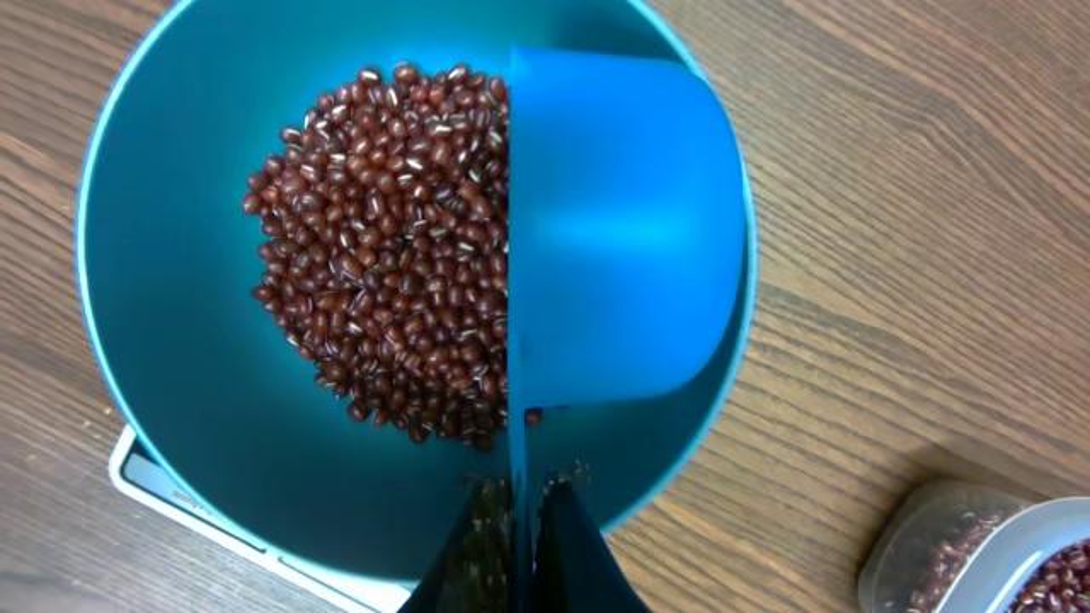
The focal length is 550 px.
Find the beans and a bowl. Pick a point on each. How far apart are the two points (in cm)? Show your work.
Beans: pixel (384, 256), depth ≈ 17.9 cm
Bowl: pixel (171, 341), depth ≈ 15.2 cm
Gap in the image plane ≈ 5.8 cm
Depth gap = 17.9 − 15.2 = 2.7 cm
Straight-line distance = √(gap in the image plane² + depth gap²) = √(5.8² + 2.7²) = 6.4 cm
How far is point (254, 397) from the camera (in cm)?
17.4
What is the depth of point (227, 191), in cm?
17.0
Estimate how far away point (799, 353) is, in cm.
25.1
